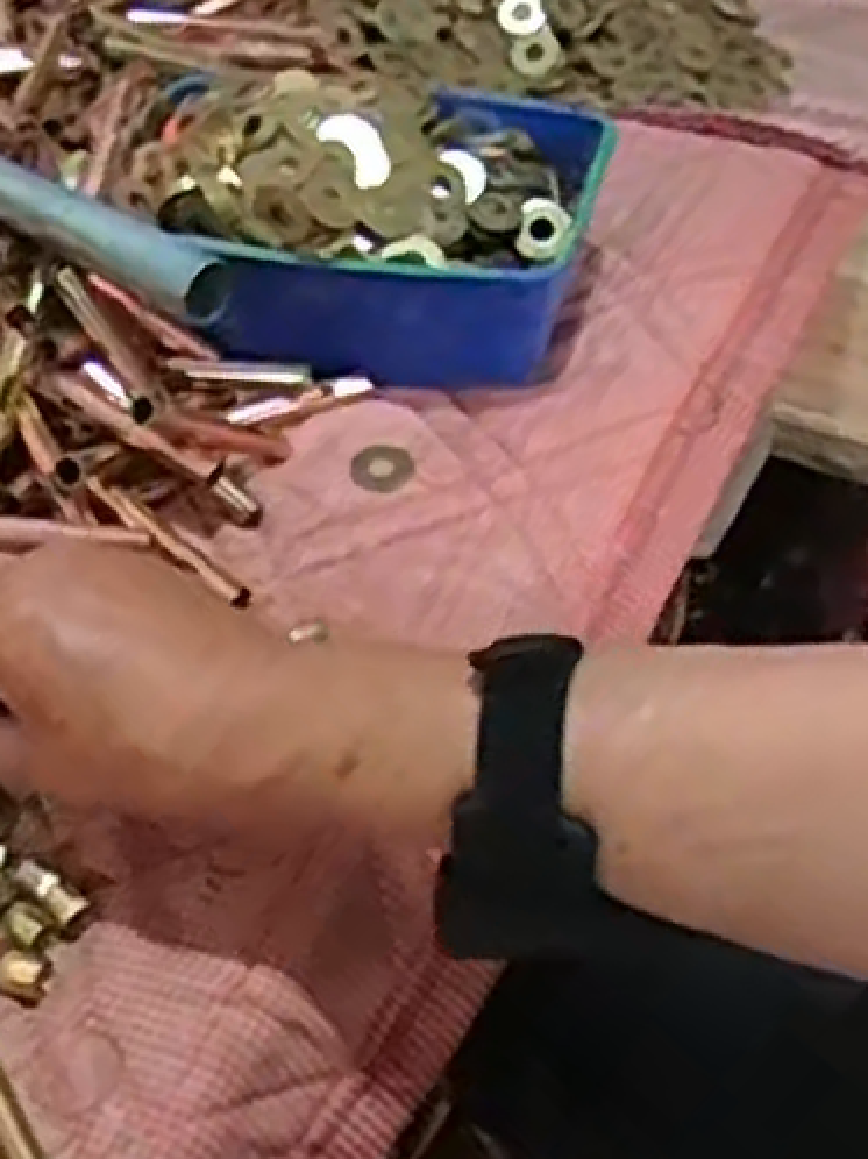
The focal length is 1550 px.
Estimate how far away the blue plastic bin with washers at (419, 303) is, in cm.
64.1
